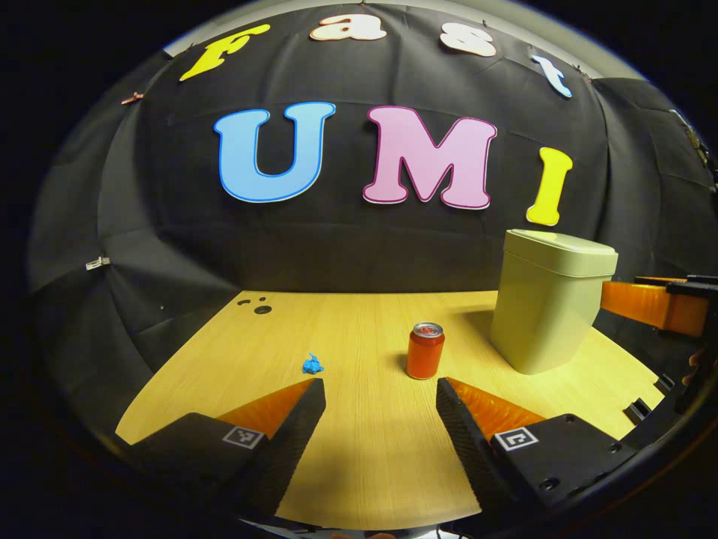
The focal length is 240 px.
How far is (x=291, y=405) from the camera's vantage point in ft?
0.352

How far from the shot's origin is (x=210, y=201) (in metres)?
0.585

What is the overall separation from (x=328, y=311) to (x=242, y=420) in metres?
0.563

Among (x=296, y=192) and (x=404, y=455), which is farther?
(x=296, y=192)

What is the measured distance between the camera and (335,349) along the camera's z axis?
478 millimetres

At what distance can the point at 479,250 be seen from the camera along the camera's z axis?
2.147 ft

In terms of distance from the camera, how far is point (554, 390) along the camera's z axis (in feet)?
0.934

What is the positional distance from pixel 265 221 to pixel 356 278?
328 mm

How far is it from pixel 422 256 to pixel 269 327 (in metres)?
0.476

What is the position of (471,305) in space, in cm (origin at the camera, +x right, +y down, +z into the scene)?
(34.0, 12.4, 66.0)

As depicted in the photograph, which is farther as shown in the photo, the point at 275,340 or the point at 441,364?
the point at 275,340

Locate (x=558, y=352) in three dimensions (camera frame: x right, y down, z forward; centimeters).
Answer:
(38.7, 18.3, 32.0)

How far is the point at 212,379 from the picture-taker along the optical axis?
1.139ft

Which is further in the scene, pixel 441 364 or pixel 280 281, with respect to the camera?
pixel 280 281

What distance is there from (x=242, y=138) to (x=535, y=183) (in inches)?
33.83

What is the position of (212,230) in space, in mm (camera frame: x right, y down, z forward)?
(-454, -136, 629)

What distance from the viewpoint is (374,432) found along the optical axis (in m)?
0.268

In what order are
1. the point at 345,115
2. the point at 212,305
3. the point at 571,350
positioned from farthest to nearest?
1. the point at 212,305
2. the point at 345,115
3. the point at 571,350

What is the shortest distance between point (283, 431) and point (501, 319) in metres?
0.505

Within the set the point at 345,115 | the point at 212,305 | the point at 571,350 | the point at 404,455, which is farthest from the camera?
the point at 212,305

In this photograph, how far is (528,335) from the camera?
34.8cm

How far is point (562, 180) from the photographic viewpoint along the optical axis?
512 mm

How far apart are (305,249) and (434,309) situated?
0.417 m
